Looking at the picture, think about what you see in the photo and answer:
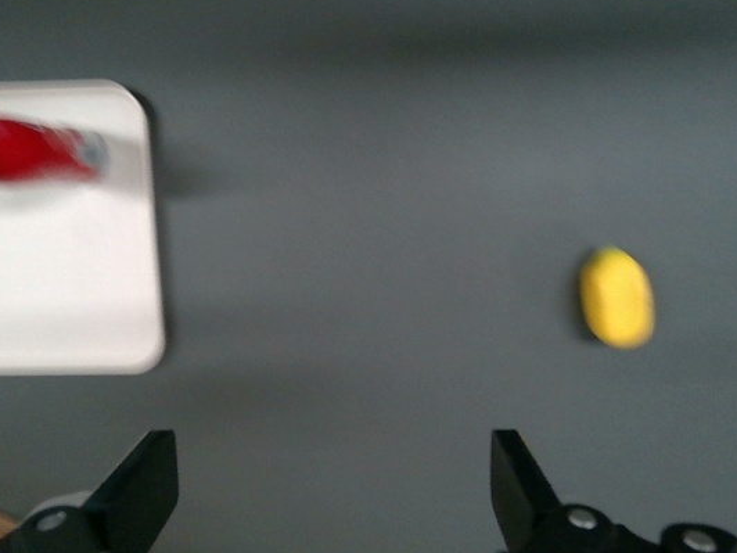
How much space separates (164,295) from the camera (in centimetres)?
51.1

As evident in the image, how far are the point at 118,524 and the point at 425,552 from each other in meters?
0.518

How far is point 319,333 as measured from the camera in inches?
20.43

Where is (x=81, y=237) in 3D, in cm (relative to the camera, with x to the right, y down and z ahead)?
(-27.4, -3.7, 50.0)

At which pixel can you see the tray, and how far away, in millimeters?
[36, 297], 509 millimeters

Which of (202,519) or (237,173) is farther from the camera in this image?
(202,519)

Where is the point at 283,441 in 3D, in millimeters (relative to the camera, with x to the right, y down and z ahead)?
(-85, 165, 538)

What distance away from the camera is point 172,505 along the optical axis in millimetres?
139

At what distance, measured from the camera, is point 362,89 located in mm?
480

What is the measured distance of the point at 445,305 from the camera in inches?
20.29

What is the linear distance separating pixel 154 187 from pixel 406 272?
0.250m

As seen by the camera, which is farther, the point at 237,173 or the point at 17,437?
the point at 17,437

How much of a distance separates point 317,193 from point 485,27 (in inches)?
8.39

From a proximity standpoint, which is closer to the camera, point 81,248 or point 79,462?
point 81,248

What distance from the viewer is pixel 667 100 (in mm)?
484

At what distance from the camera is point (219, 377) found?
0.525m

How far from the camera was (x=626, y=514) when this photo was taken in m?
0.555

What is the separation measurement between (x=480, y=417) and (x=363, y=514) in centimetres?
15.6
